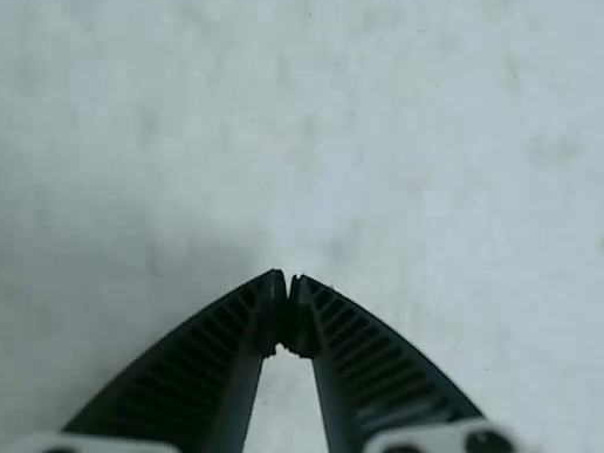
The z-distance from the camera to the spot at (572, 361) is 19.7 cm.
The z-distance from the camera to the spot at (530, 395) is 19.3 cm.
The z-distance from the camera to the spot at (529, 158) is 19.0 cm.
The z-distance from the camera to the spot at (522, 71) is 18.7 cm.
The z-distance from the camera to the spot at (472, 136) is 18.4 cm.
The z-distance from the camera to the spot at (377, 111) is 17.5 cm.
